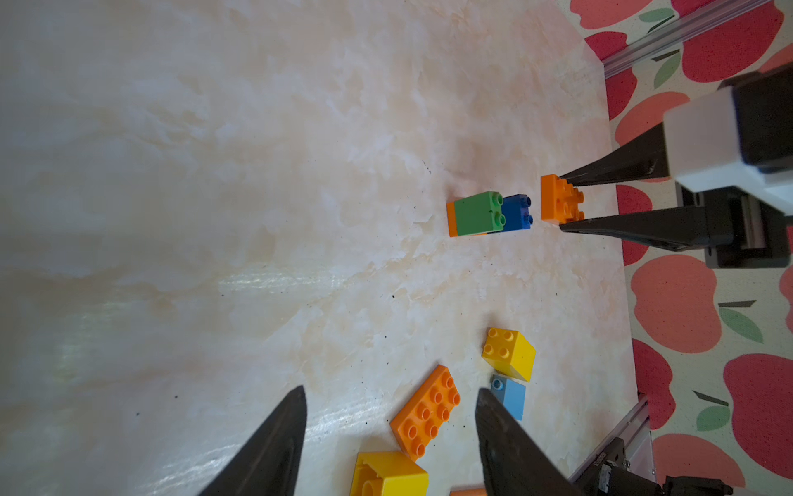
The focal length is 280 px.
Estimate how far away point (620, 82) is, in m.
0.687
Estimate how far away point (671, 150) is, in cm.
12.9
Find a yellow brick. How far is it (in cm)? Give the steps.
Position in the image: (508, 352)
Edge pixels: (484, 347), (534, 359)
Span in pixels = √((534 - 484)² + (359 - 347)²) = 51 px
Real span ≈ 5.0 cm
Depth = focal length × real span / span in pixels = 280 × 5.0 / 51 = 27.5 cm
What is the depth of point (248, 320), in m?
0.158
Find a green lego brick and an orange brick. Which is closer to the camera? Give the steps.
Green lego brick: at (477, 211), depth ≈ 24.1 cm
Orange brick: at (428, 408), depth ≈ 21.4 cm
Depths: 21.4 < 24.1
Closer: orange brick
